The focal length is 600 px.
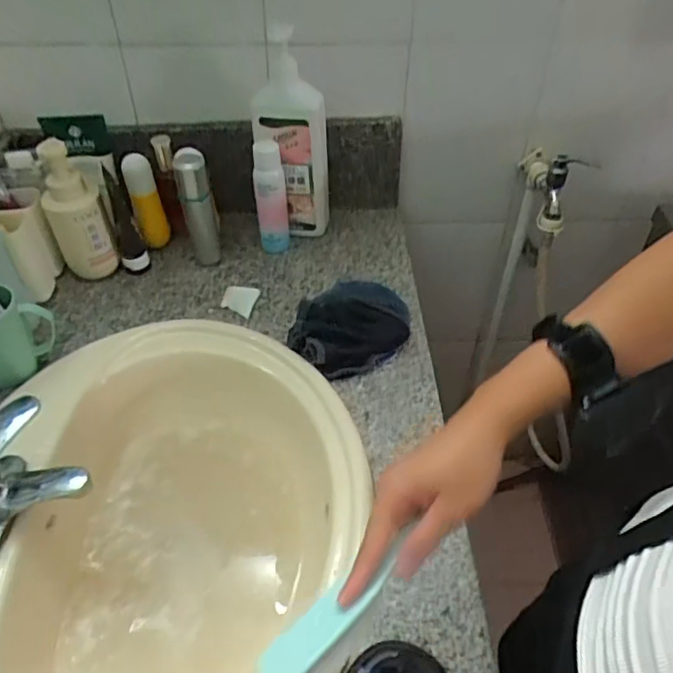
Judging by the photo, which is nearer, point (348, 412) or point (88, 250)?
point (348, 412)

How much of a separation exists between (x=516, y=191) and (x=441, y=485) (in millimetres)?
742

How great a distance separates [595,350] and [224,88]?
610 mm

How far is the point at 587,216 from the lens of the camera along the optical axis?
97.1cm

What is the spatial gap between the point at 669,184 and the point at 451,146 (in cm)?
40.6

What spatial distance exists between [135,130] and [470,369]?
878mm

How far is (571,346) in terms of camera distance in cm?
42.1

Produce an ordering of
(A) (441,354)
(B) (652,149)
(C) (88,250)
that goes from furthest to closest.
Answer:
(A) (441,354) → (B) (652,149) → (C) (88,250)

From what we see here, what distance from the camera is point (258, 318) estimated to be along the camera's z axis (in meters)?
0.809

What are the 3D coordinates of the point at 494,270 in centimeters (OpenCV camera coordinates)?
(31.0, -13.0, 118.0)

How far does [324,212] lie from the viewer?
36.26 inches

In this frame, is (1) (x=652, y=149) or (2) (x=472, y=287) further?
(2) (x=472, y=287)

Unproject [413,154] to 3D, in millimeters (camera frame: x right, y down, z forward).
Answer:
(123, -289, 953)

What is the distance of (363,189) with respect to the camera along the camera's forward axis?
982 millimetres

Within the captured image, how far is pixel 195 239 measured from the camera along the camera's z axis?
2.848 feet

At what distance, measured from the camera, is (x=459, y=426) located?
0.422 metres

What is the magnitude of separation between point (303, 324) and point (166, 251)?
11.06 inches

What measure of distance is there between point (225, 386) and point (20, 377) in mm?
251

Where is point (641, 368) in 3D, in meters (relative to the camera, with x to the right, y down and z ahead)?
(0.222, 0.023, 0.438)

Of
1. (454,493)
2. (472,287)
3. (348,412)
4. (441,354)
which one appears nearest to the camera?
(454,493)

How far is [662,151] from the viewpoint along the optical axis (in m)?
1.002

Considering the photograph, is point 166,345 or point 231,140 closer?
point 166,345

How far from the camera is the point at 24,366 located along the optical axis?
2.418 ft
